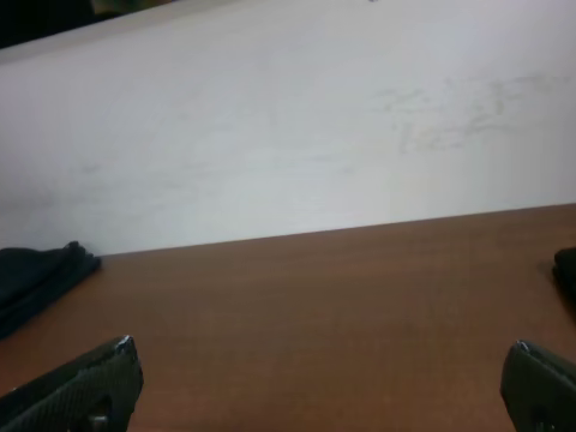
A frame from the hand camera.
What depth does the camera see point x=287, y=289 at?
The camera's distance to point x=287, y=289 comes out to 51.7 cm.
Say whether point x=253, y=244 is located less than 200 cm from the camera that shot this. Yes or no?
Yes.
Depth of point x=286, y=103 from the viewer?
The z-distance from the camera to point x=286, y=103 is 59.2 cm.
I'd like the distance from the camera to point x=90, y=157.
Point x=90, y=157 has a depth from the camera of 72.0 cm.
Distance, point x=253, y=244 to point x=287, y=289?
The estimated distance from point x=287, y=289 to point x=253, y=244 is 17.9 cm.
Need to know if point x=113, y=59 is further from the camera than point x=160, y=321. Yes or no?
Yes.
